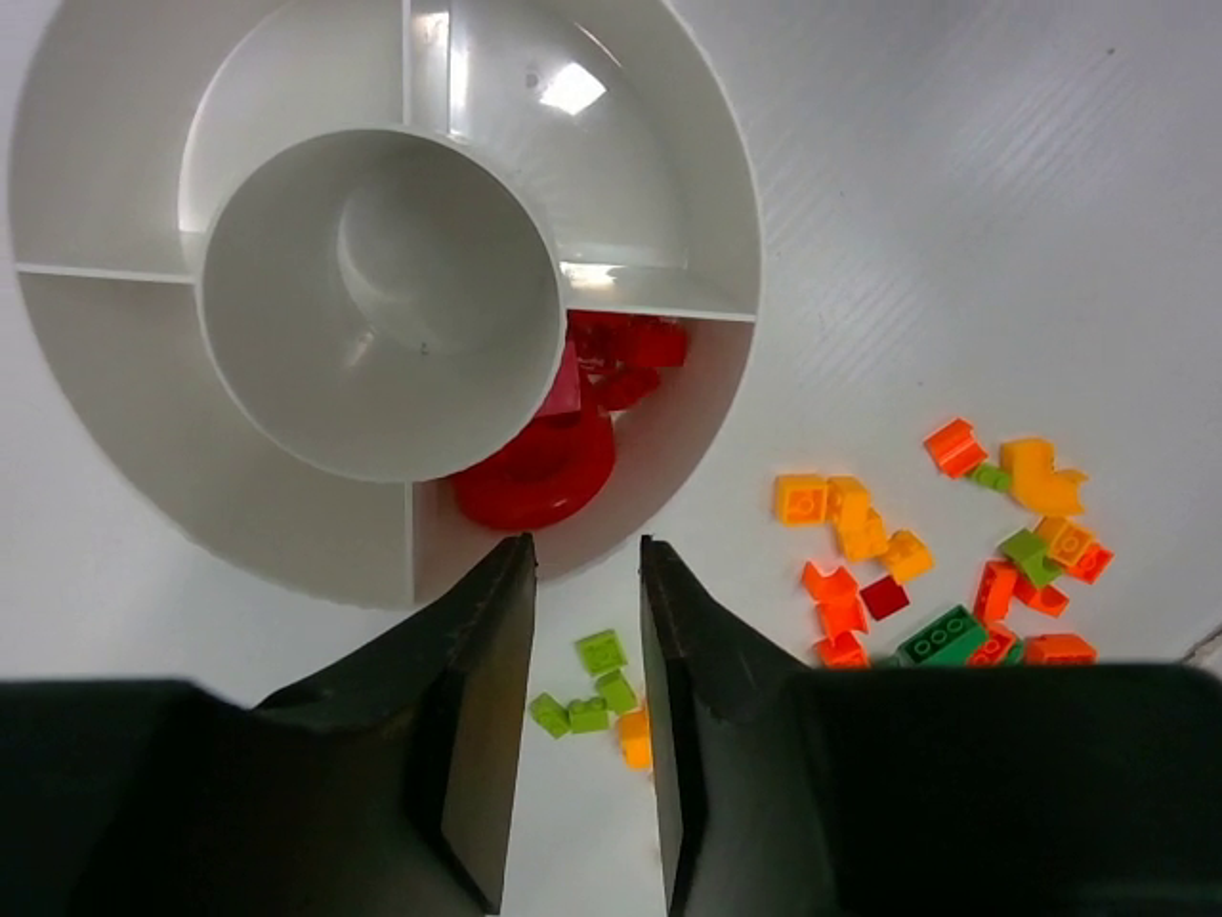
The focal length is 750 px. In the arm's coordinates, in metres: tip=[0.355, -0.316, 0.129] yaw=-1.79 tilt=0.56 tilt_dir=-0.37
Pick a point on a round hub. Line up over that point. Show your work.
Round hub: pixel (382, 306)
Spot straight below the gripper: (572, 459)
Error right in the image ≈ -0.053 m
Error up in the image ≈ 0.038 m
Image right, in the arm's axes = (cos(yaw), sin(yaw)) = (cos(-1.79), sin(-1.79)) = (-0.217, -0.976)
Image up, in the arm's axes = (-sin(yaw), cos(yaw)) = (0.976, -0.217)
Move = error right * image right + error up * image up = -0.053 * (-0.217, -0.976) + 0.038 * (0.976, -0.217) = (0.049, 0.043) m
Goal = tip + move = (0.355, -0.316) + (0.049, 0.043) = (0.404, -0.273) m
Length of the move = sqrt(0.049^2 + 0.043^2) = 0.065 m
Lined up already (within 0.02 m)? 0.065 >= 0.02, so no
